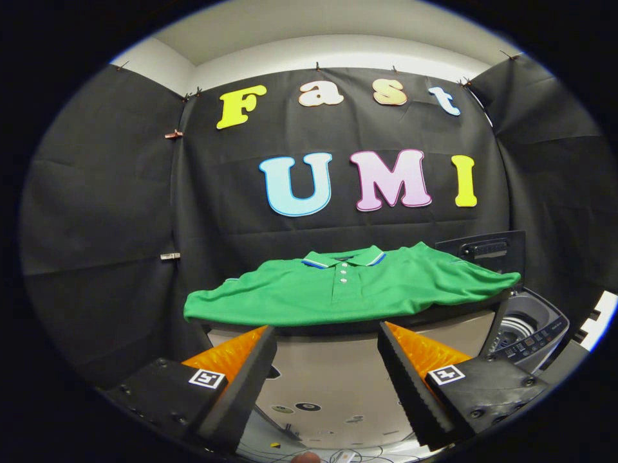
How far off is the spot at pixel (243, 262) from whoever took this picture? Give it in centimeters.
96.7 cm

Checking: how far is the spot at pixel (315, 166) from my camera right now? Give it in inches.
36.0 in

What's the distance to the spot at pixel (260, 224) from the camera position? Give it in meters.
0.947 m

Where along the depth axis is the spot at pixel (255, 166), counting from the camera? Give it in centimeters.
93.1 cm

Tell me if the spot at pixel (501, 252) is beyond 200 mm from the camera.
Yes

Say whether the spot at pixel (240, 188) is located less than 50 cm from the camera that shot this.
No

